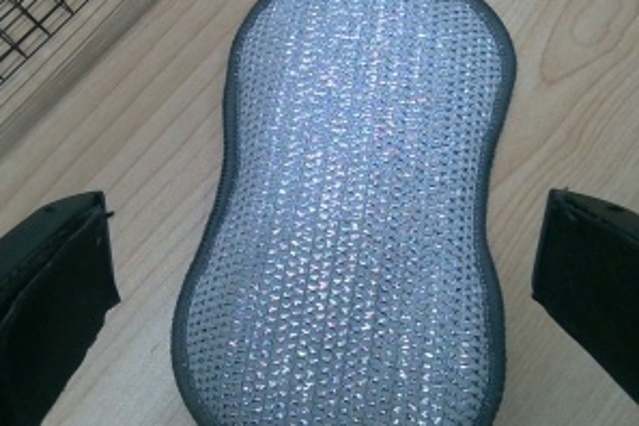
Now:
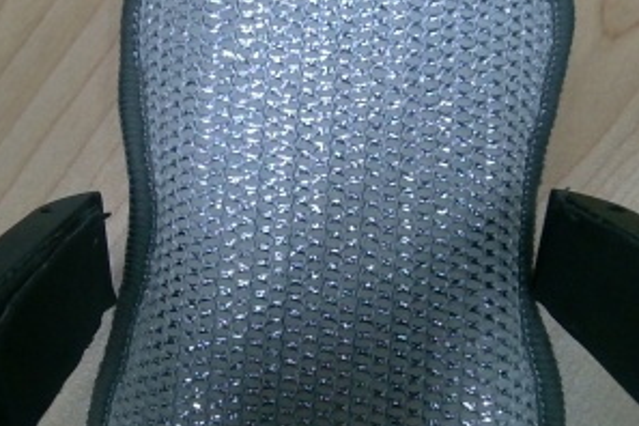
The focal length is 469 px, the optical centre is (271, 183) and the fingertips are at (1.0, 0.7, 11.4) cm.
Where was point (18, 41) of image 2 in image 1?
[160, 67]
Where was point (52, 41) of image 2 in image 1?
[182, 68]
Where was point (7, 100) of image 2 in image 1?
[148, 102]
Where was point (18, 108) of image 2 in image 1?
[154, 107]
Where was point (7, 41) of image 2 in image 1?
[153, 67]
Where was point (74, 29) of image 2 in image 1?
[196, 61]
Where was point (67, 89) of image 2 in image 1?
[187, 97]
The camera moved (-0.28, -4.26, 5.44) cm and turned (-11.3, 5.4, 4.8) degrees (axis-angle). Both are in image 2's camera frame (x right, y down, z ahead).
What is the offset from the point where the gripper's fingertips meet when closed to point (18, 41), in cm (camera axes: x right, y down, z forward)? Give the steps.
Match in image 1: (160, 67)
Lens distortion: small
Corrected for the turn = (160, 67) rotated by (11.3, -5.4, -4.8) degrees = (88, -30)
Disparity in y = -30 - 41 = -71 px
Pixels from centre = -30 - 183 = -213 px
Depth = (focal length * move down - pixels from centre * move ahead) / disparity = (469 * (-4.26) - (-213) * 5.44) / (-71) = (-1997.94 - (-1158.72)) / (-71) = -839.22 / (-71) = 11.8 cm
Right of the camera = (x - centre x) * depth / focal length = (18 - 271) * 11.8 / 469 = -6.4 cm
Down from the camera = (y - centre y) * depth / focal length = (41 - 183) * 11.8 / 469 = -3.6 cm
From the fingertips = (right, down, depth) - fingertips = (-6.4, -3.6, 11.8) - (1.0, 0.7, 11.4) = (-7.4, -4.3, 0.4) cm
Between the fingers? no
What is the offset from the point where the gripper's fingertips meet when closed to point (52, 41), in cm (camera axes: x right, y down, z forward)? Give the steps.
Match in image 1: (182, 68)
Lens distortion: small
Corrected for the turn = (182, 68) rotated by (11.3, -5.4, -4.8) degrees = (112, -30)
Disparity in y = -30 - 41 = -71 px
Pixels from centre = -30 - 183 = -213 px
Depth = (focal length * move down - pixels from centre * move ahead) / disparity = (469 * (-4.26) - (-213) * 5.44) / (-71) = (-1997.94 - (-1158.72)) / (-71) = -839.22 / (-71) = 11.8 cm
Right of the camera = (x - centre x) * depth / focal length = (52 - 271) * 11.8 / 469 = -5.5 cm
Down from the camera = (y - centre y) * depth / focal length = (41 - 183) * 11.8 / 469 = -3.6 cm
From the fingertips = (right, down, depth) - fingertips = (-5.5, -3.6, 11.8) - (1.0, 0.7, 11.4) = (-6.5, -4.3, 0.4) cm
Between the fingers? no
